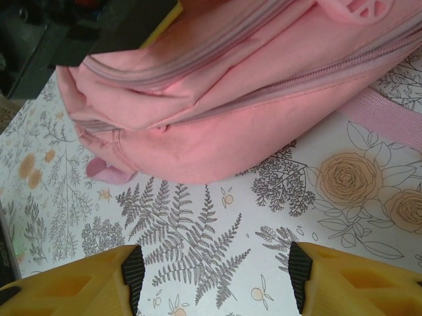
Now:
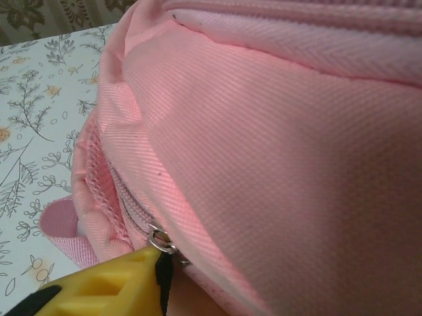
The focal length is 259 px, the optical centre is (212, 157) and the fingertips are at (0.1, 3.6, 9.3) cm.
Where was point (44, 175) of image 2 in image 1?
[82, 157]
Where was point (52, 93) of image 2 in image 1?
[60, 117]
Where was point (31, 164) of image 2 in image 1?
[73, 157]
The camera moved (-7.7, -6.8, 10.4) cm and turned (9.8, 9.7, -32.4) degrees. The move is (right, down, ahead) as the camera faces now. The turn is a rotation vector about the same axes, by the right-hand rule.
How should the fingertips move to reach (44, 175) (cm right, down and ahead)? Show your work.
Match in image 1: (82, 157)
Lens distortion: small
Corrected for the turn = (82, 157) rotated by (-9.8, -9.7, 32.4) degrees = (36, 112)
Disparity in y = 112 - 175 = -63 px
Pixels from centre = 112 - 157 = -45 px
Depth = (focal length × move down - pixels from centre × move ahead) / disparity = (259 × (-6.8) - (-45) × 10.4) / (-63) = (-1761.2 - (-468)) / (-63) = -1293.2 / (-63) = 20.5 cm
Right of the camera ≈ -13.5 cm
Down from the camera ≈ 1.4 cm
From the fingertips = (right, down, depth) - fingertips = (-13.5, 1.4, 20.5) - (0.1, 3.6, 9.3) = (-13.6, -2.2, 11.2) cm
Between the fingers? no
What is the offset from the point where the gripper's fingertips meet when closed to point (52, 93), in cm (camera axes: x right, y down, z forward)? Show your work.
Match in image 1: (60, 117)
Lens distortion: small, but the shift is too small to rely on once the turn is undone
Depth by eye ≈ 26.4 cm
Right of the camera ≈ -16.6 cm
Down from the camera ≈ -6.6 cm
From the fingertips = (right, down, depth) - fingertips = (-16.6, -6.6, 26.4) - (0.1, 3.6, 9.3) = (-16.7, -10.2, 17.1) cm
Between the fingers? no
